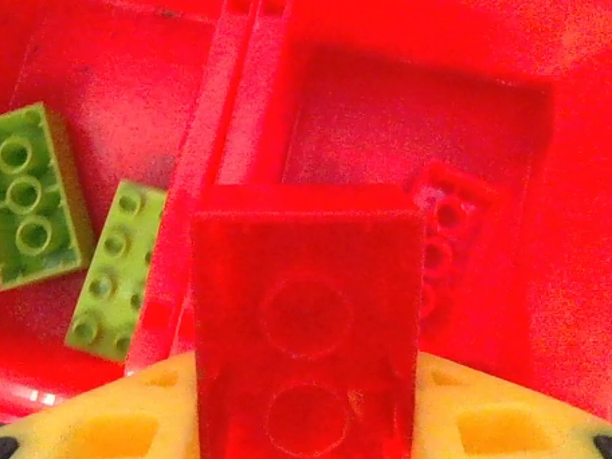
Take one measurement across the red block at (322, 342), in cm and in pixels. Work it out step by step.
Real size ≈ 2.9 cm
Opposite edges: (196, 342), (416, 342)
Apparent size = 416 - 196 = 220 px
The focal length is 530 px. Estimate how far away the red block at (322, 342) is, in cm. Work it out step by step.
Depth = focal length × real size / apparent size = 530 × 2.9 / 220 = 7.0 cm
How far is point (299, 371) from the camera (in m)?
0.071
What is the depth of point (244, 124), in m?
0.142
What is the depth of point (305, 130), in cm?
22.0
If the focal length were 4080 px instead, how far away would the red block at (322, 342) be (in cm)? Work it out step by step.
Depth = focal length × real size / apparent size = 4080 × 2.9 / 220 = 53.8 cm
